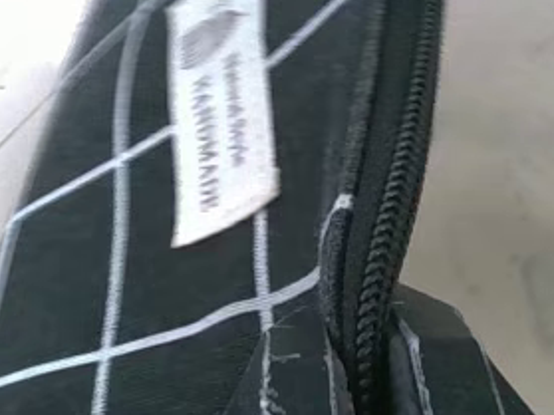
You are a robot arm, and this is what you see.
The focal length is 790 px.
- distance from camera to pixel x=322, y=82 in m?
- Measured from the camera, pixel x=322, y=82 is 0.119 m away.
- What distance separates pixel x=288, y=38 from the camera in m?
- Pixel x=288, y=38 is at a depth of 0.134 m.
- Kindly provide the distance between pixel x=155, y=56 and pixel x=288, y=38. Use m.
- Pixel x=155, y=56 and pixel x=288, y=38 sit about 0.046 m from each other.
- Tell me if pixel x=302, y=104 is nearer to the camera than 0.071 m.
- no
